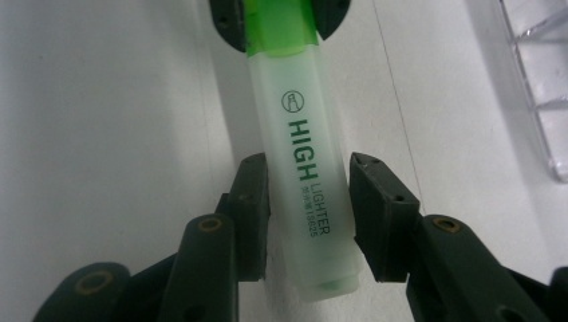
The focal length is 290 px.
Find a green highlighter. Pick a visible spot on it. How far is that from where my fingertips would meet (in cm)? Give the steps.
Where the fingertips would meet: pixel (306, 177), depth ≈ 11.2 cm
Green highlighter: pixel (310, 203), depth ≈ 8.6 cm
Ahead = object depth - fingertip depth = 8.6 - 11.2 = -2.6 cm
Right of the fingertips ≈ -0.1 cm
Down from the fingertips ≈ 0.6 cm
Distance = √(ahead² + right² + down²) = √((-2.6)² + (-0.1)² + 0.6²) = 2.7 cm
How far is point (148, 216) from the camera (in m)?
0.11
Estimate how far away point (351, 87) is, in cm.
13.8
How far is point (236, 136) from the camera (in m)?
0.12
